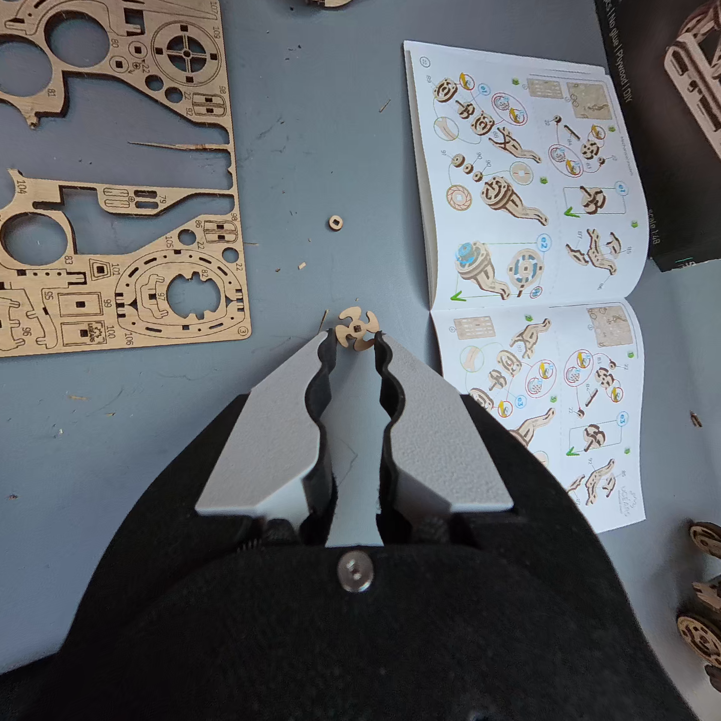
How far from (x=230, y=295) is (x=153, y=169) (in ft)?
0.225

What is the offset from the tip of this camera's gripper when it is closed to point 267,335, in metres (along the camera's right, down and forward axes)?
(-0.046, 0.000, 0.002)

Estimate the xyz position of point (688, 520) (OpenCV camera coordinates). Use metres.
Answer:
(0.233, 0.114, 0.215)

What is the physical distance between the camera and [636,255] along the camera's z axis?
187 millimetres

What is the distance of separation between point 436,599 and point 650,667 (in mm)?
31

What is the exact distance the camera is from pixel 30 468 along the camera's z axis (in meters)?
0.133

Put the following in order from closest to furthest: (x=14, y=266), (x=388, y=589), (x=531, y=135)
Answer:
1. (x=388, y=589)
2. (x=14, y=266)
3. (x=531, y=135)

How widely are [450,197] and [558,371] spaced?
0.395 ft

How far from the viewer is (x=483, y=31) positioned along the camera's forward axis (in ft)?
0.599

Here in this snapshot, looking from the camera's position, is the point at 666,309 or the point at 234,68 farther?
the point at 666,309

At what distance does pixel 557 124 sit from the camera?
7.25 inches

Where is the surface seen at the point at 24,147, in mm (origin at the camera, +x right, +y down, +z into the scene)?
(-147, -93, 133)

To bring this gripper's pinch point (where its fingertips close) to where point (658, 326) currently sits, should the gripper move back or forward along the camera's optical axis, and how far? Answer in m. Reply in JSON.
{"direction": "forward", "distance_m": 0.057}

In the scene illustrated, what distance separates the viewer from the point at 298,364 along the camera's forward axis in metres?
0.109

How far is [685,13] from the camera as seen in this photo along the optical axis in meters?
0.162

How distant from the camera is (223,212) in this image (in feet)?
0.494

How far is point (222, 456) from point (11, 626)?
158 millimetres

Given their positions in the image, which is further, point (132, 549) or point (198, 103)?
point (198, 103)

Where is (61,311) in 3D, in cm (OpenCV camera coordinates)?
(-12.8, -2.1, 13.0)

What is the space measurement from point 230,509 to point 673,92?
11.83 inches

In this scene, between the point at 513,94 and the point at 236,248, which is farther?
the point at 513,94

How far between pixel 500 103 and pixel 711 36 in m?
0.102

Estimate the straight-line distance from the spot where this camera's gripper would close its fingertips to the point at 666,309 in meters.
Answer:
0.225

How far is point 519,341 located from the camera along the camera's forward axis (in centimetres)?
17.9

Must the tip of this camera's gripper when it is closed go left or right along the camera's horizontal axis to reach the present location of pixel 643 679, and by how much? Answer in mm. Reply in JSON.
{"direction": "right", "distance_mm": 41}

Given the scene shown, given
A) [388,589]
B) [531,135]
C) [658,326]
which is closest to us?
[388,589]

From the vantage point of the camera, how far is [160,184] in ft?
0.474
